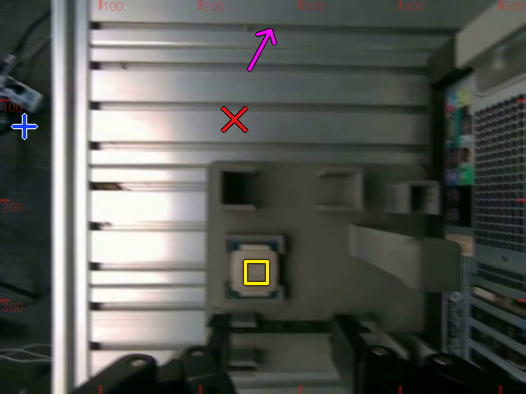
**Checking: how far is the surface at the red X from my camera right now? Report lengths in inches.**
By my estimate, the surface at the red X is 12.6 in from the camera.

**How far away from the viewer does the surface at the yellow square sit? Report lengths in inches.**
Relative to the camera, the surface at the yellow square sits at a depth of 11.9 in.

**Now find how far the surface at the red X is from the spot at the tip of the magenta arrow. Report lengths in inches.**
The 3D distance between the spot at the tip of the magenta arrow and the surface at the red X comes to 3.8 in.

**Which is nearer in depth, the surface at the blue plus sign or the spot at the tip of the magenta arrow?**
Between the surface at the blue plus sign and the spot at the tip of the magenta arrow, the lens is nearest to the spot at the tip of the magenta arrow.

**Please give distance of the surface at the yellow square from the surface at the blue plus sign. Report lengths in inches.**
The surface at the yellow square and the surface at the blue plus sign are 46.9 in apart.

